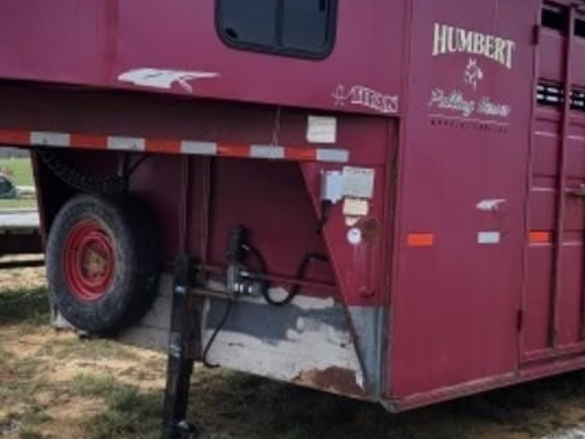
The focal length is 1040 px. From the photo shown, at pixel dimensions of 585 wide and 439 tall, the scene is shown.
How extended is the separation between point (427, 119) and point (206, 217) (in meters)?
1.43

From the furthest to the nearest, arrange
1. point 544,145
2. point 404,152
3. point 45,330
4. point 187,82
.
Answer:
point 45,330
point 544,145
point 404,152
point 187,82

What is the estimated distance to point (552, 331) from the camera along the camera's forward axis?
6619mm

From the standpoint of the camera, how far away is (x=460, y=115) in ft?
18.8

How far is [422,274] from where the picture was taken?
5555 mm

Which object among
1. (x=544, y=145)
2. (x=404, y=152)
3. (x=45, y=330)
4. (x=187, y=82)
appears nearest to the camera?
(x=187, y=82)

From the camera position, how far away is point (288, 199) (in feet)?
18.7

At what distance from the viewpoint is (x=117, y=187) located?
6351 mm

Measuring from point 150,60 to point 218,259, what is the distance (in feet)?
6.15

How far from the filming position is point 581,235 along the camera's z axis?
6837 mm

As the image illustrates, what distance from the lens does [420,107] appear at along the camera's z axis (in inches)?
216

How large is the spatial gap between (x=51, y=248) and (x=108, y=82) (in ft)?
8.59

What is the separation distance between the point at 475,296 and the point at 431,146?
3.11 ft

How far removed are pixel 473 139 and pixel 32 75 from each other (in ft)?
8.90

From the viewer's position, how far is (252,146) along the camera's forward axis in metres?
5.04

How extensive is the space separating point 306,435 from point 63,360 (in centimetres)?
289

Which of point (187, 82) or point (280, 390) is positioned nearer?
point (187, 82)

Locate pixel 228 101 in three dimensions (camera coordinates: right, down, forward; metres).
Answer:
(-0.30, -0.55, 4.83)

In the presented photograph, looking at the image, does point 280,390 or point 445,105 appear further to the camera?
point 280,390

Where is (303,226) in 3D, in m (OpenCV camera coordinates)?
(0.06, 0.04, 5.70)

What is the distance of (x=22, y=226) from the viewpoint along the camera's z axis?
34.6 ft

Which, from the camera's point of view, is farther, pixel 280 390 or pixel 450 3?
pixel 280 390

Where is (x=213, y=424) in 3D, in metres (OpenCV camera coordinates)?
(-0.52, 1.34, 6.81)
